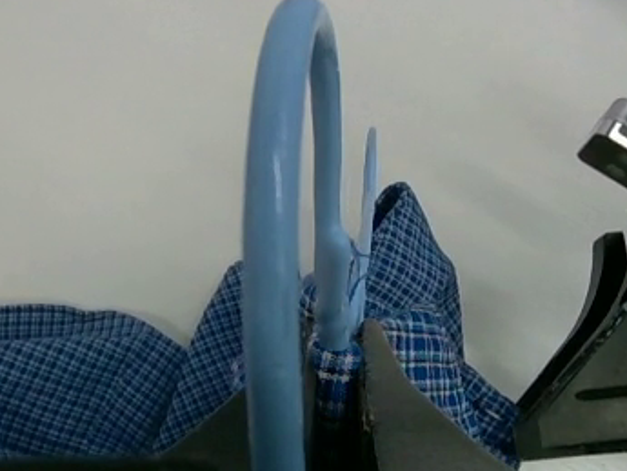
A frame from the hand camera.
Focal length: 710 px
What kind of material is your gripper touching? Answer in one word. Fabric
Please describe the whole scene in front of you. A blue and white checked cloth lies crumpled on a plain pale surface, with dark gripper parts at the bottom of the view. A smooth light-blue curved piece, shaped like a hook, rises in front of it. At the right edge there is a black object with a shiny part above it.
What depth would a depth sensor at the camera report for the point at column 209, row 315, in millimeters? Roughly is fine. Number only. 468
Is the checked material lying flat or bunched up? It is bunched up and creased.
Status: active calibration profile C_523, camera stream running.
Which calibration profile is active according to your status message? Profile C_523
